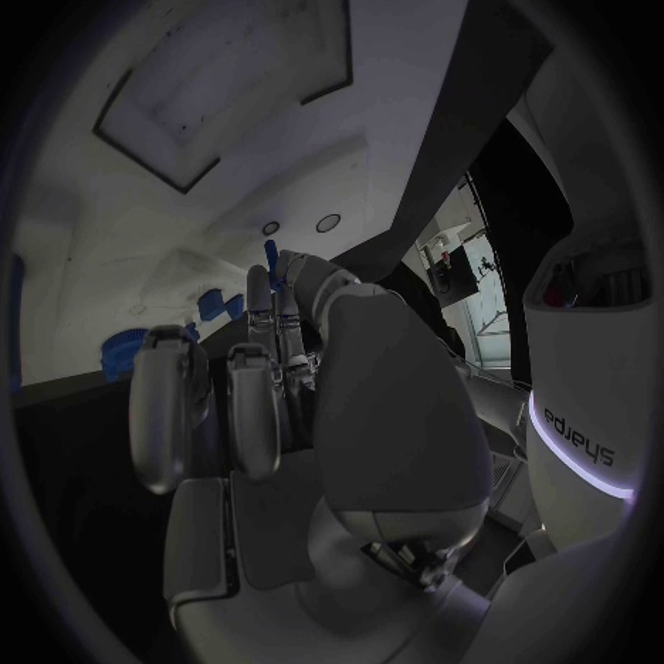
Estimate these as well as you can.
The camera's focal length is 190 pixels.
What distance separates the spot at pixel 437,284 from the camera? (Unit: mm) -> 1610 millimetres
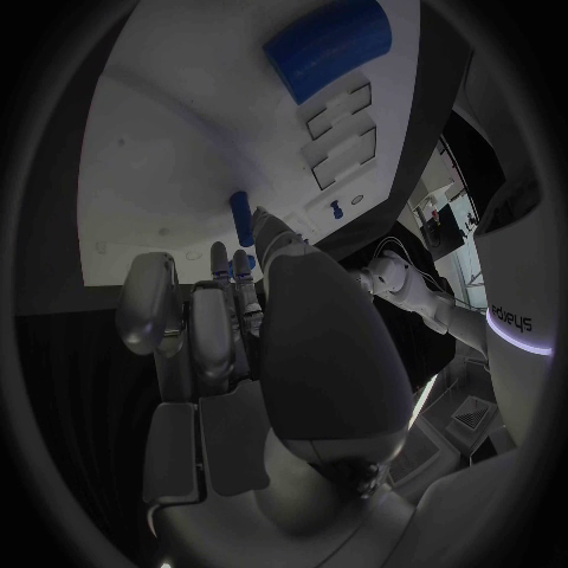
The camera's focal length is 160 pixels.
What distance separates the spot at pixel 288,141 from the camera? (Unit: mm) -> 110 millimetres
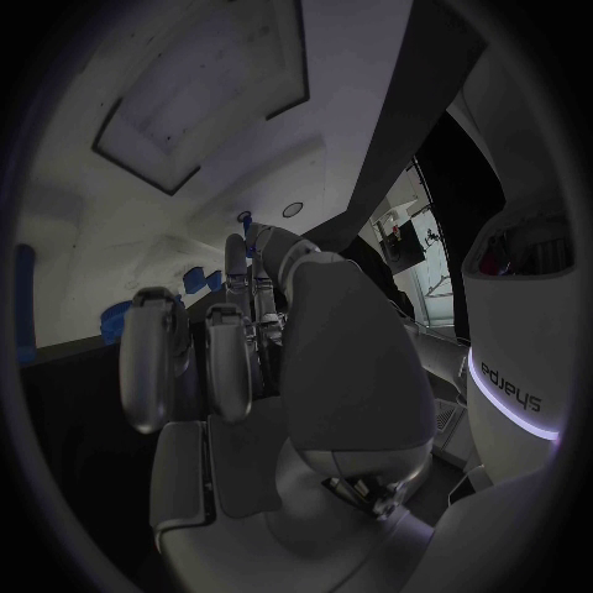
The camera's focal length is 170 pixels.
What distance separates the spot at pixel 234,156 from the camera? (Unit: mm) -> 73 millimetres
